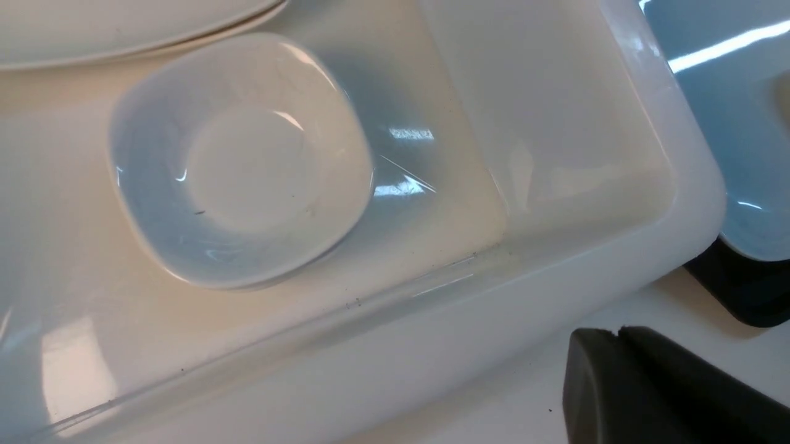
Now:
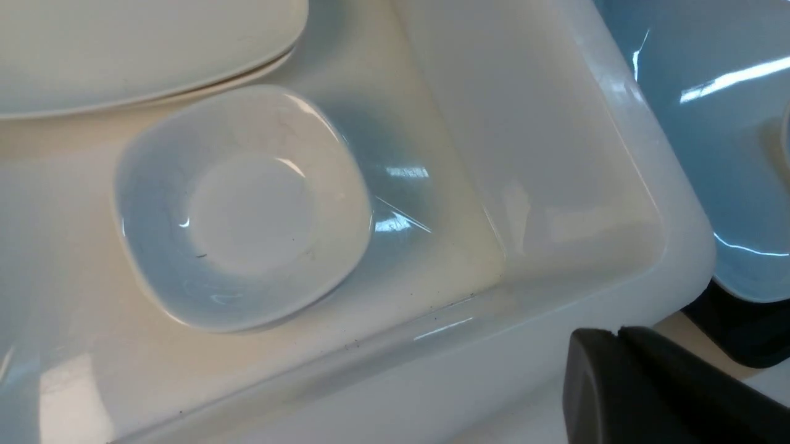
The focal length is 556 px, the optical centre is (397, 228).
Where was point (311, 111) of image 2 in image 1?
[310, 61]
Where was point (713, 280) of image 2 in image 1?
[720, 237]
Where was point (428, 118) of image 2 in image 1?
[431, 71]
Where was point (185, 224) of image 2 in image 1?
[182, 179]
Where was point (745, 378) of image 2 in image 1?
[748, 340]
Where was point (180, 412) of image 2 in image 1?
[182, 368]
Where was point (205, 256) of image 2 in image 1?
[203, 213]
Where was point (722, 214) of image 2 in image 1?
[731, 172]
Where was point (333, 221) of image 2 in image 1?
[334, 177]
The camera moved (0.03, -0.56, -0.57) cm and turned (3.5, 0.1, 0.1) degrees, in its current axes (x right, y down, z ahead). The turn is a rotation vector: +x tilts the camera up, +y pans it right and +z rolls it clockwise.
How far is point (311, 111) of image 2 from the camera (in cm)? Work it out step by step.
In image 1: (310, 61)
Lens distortion: small
Without the rotation = (310, 61) rotated by (-3.5, -0.1, -0.1) degrees = (310, 98)
Shift in y = 98 − 111 = -13 px
Pixels from centre = 98 − 228 = -130 px
Depth = (focal length × move down − pixels from centre × move ahead) ÷ shift = (556 × (-0.56) − (-130) × (-0.57)) ÷ (-13) = (-311.36 − 74.1) ÷ (-13) = -385.46 ÷ (-13) = 29.7 cm
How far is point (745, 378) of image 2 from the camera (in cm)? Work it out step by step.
In image 1: (748, 340)
Lens distortion: small
Without the rotation = (748, 340) rotated by (-3.5, -0.1, -0.1) degrees = (752, 375)
Shift in x = 752 − 745 = 7 px, too small to triangulate
Estimated depth ≈ 34.6 cm
